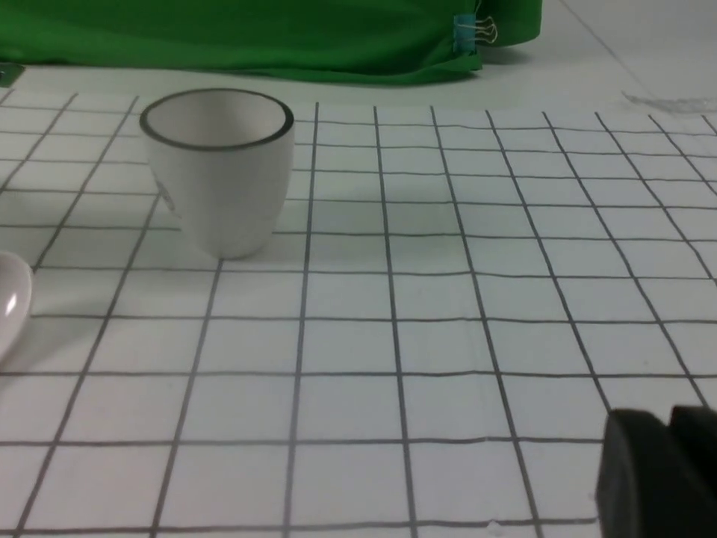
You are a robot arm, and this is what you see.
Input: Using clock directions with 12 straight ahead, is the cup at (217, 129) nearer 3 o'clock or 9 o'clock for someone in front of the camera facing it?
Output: 3 o'clock
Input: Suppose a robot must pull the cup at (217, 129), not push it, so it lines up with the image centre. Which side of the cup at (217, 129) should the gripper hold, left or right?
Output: Right
